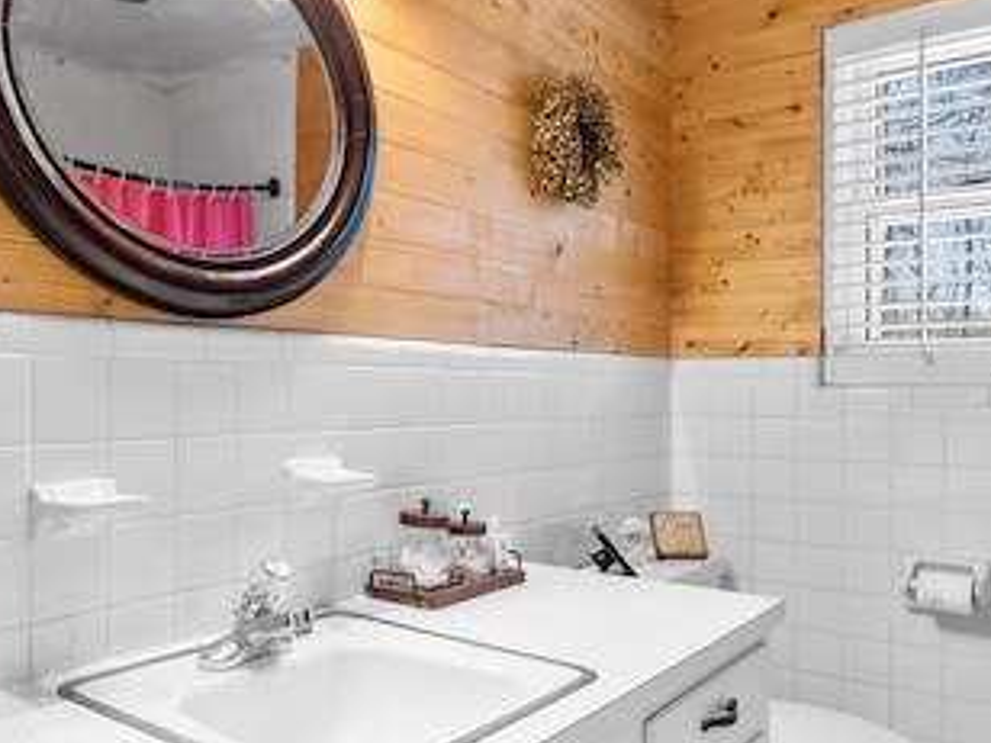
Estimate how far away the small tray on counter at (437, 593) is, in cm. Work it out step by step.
Edges: (366, 584), (524, 583)
Physical span ≈ 28.2 cm
Apparent span = sqrt((524 - 366)^2 + (584 - 583)^2) = 158 px
Focal length ≈ 940 px
Depth = focal length * physical span / apparent span = 940 * 28.2 / 158 = 167.8 cm
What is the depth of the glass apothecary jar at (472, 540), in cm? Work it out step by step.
Edges: (464, 503), (475, 576)
Physical span ≈ 14.0 cm
Apparent span = sqrt((475 - 464)^2 + (576 - 503)^2) = 74 px
Depth = focal length * physical span / apparent span = 940 * 14.0 / 74 = 177.8 cm
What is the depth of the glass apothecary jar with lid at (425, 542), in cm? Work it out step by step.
Edges: (422, 496), (427, 588)
Physical span ≈ 17.0 cm
Apparent span = sqrt((427 - 422)^2 + (588 - 496)^2) = 92 px
Depth = focal length * physical span / apparent span = 940 * 17.0 / 92 = 173.7 cm
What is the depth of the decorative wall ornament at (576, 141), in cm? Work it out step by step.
Edges: (576, 74), (576, 207)
Physical span ≈ 32.1 cm
Apparent span = 207 - 74 = 133 px
Depth = focal length * physical span / apparent span = 940 * 32.1 / 133 = 226.9 cm
